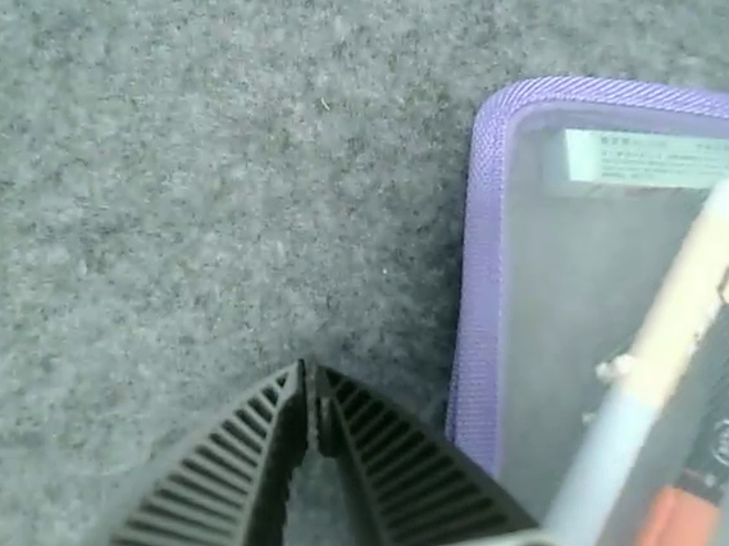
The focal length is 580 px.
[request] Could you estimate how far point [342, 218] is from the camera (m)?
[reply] about 0.168 m
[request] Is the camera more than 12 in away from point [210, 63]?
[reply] no
